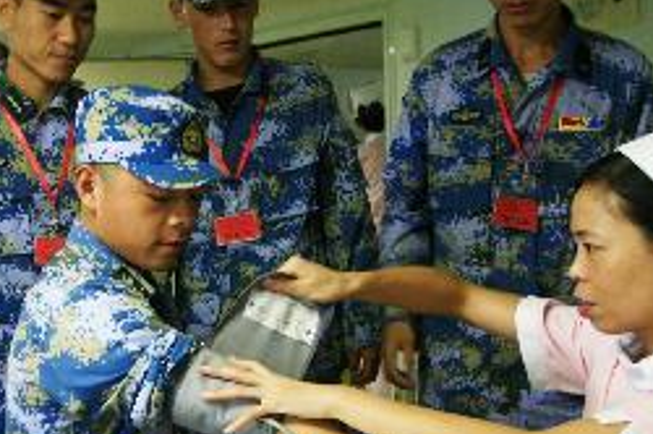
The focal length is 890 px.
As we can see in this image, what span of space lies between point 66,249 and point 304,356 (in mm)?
424

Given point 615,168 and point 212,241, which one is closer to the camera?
point 615,168

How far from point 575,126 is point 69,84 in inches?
48.6

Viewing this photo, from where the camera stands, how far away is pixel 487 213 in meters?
2.35

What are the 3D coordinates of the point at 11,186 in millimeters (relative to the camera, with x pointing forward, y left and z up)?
(1993, 727, 73)

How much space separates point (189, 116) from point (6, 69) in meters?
0.90

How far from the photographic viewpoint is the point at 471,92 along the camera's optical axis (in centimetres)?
240

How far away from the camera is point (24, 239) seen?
1.99 meters

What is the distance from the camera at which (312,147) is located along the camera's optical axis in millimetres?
2311

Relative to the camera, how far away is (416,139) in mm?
2471

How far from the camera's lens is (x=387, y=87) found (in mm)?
4774

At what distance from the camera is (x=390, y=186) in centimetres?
249

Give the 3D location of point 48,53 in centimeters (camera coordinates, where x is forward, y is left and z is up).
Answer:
(207, 66, 38)

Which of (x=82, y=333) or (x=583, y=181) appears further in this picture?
(x=583, y=181)

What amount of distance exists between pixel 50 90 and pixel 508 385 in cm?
134

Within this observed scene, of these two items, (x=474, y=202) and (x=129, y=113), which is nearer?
(x=129, y=113)

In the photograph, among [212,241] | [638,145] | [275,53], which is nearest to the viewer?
[638,145]

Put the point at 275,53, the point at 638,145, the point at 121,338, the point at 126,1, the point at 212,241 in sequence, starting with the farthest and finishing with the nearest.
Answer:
1. the point at 275,53
2. the point at 126,1
3. the point at 212,241
4. the point at 638,145
5. the point at 121,338

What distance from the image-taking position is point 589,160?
2296 mm

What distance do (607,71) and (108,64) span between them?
3037 mm

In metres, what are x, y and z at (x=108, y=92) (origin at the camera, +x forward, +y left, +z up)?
(1.43, 0.35, 0.20)

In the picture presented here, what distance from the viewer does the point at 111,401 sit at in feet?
4.06

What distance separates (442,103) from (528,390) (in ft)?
2.50
